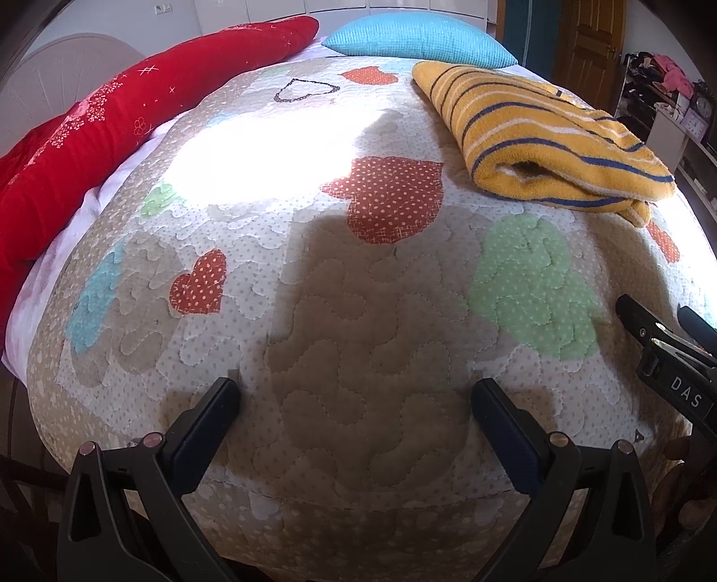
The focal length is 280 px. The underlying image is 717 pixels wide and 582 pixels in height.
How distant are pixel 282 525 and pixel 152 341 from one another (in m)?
0.109

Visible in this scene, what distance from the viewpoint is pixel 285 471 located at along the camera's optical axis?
8.8 cm

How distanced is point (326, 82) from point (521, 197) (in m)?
0.383

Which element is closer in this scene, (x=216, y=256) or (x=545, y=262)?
(x=545, y=262)

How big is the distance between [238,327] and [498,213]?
160 mm

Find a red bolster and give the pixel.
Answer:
[112, 134]

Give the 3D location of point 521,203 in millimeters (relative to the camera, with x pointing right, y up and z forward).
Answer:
(112, 64, 153)

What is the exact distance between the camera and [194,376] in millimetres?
106

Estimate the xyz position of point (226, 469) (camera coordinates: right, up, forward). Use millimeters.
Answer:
(-52, -69, 87)

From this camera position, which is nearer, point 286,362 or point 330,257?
point 286,362

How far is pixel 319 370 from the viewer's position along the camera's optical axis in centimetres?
10.7

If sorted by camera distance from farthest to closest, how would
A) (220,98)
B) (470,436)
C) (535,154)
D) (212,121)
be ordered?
(220,98) → (212,121) → (535,154) → (470,436)

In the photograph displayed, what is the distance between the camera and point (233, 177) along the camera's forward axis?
0.196 metres

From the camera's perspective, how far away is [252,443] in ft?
0.304

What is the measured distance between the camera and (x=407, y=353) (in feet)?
0.357

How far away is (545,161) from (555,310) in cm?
8.6

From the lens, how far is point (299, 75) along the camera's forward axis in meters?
0.376

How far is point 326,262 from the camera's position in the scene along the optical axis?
0.451 ft
